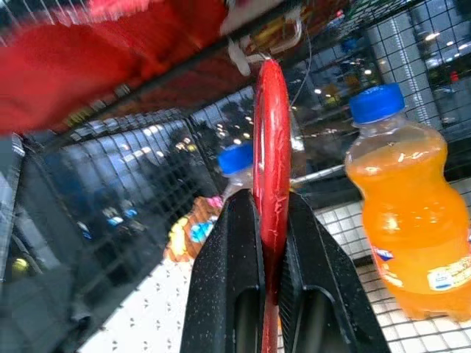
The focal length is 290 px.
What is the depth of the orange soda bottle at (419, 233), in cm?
19.0
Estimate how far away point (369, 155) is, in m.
0.180
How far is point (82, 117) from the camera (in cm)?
13.4
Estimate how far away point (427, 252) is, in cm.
17.4
